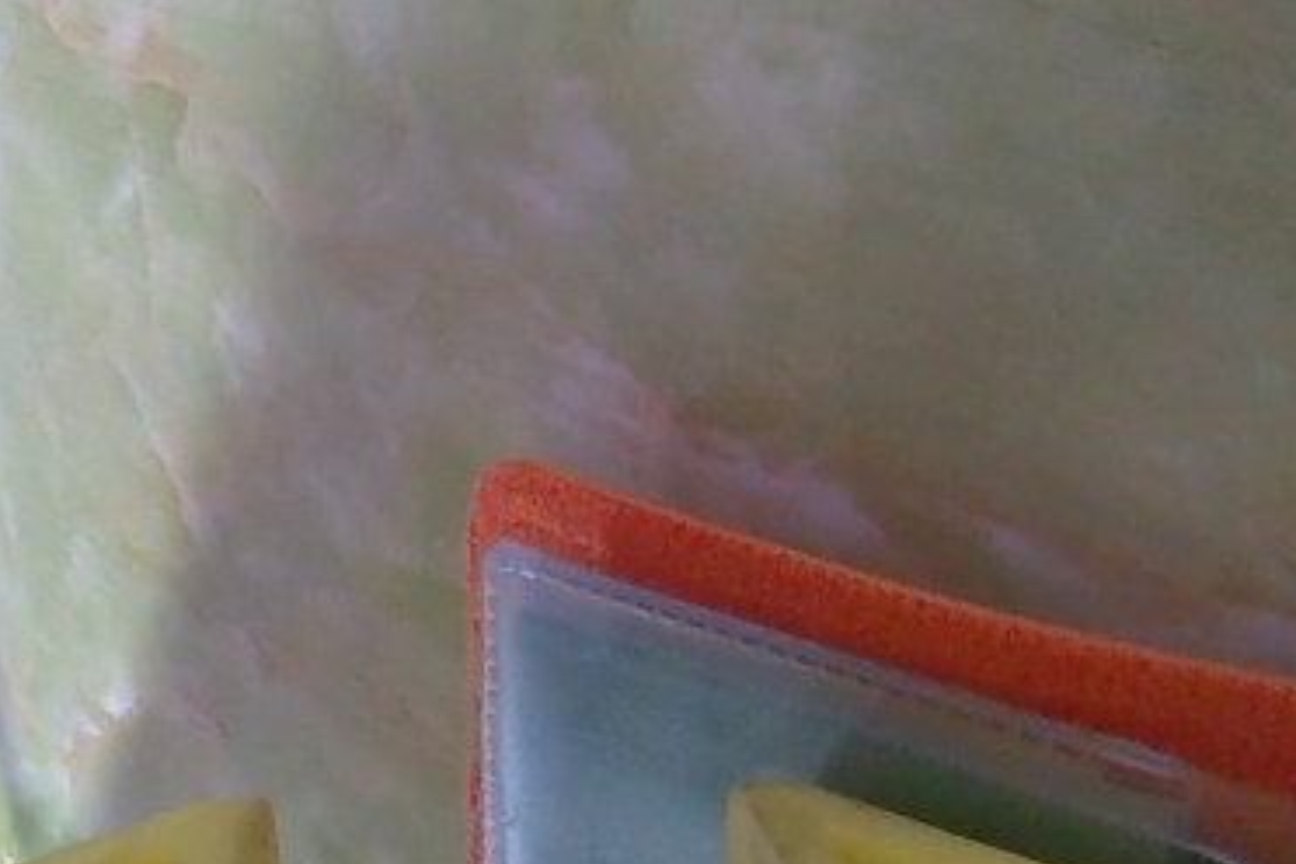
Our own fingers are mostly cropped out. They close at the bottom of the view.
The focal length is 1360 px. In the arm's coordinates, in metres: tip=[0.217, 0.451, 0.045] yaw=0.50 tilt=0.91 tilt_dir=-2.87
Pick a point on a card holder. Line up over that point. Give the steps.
Card holder: pixel (883, 691)
Going straight down, the gripper lands at: (672, 768)
Offset right in the picture ≈ 0.015 m
Offset up in the picture ≈ 0.011 m
Picture right, in the arm's axes = (cos(yaw), sin(yaw)) = (cos(0.50), sin(0.50)) = (0.878, 0.479)
Picture up, in the arm's axes = (-sin(yaw), cos(yaw)) = (-0.479, 0.878)
Move = offset right × picture right + offset up × picture up = 0.015 × (0.878, 0.479) + 0.011 × (-0.479, 0.878) = (0.008, 0.017) m
New position = tip + move = (0.217, 0.451) + (0.008, 0.017) = (0.225, 0.468) m
Distance to move = √(0.008² + 0.017²) = 0.019 m
Lined up to begin with (within 0.02 m)? 0.019 < 0.02, so yes
